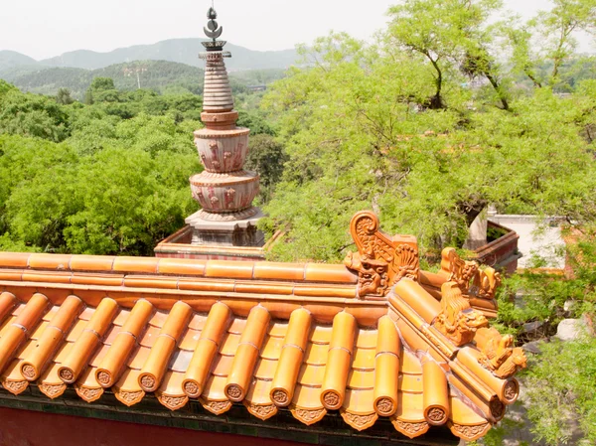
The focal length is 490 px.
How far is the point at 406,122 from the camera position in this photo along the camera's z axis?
1145 cm

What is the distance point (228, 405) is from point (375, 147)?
34.0 feet

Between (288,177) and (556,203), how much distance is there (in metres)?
16.8

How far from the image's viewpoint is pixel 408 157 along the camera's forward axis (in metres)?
11.5

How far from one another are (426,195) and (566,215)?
8.21 feet

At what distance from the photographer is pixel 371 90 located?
11922 mm

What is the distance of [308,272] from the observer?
130 inches

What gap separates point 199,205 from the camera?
17.0 meters

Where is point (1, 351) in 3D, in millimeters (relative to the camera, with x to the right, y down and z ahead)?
(-1975, 853, 3270)

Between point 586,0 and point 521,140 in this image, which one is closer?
point 521,140

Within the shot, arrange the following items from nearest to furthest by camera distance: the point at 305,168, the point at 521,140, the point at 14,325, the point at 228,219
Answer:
the point at 14,325 < the point at 521,140 < the point at 228,219 < the point at 305,168

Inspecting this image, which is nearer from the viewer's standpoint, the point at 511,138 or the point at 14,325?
the point at 14,325

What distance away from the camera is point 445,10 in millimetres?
12664

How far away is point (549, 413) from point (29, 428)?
714 cm

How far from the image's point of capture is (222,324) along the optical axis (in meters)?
3.30

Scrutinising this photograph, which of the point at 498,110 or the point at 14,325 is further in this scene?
the point at 498,110

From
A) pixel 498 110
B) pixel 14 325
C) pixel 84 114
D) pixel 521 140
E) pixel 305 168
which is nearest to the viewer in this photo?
pixel 14 325

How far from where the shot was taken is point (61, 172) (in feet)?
49.2

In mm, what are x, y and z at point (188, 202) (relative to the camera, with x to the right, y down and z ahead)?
(-3689, -701, 16500)

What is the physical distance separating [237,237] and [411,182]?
596 centimetres

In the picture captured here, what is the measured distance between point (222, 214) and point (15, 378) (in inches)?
450

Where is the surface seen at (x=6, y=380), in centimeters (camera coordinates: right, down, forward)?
(-186, 101, 313)

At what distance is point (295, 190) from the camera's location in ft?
48.2
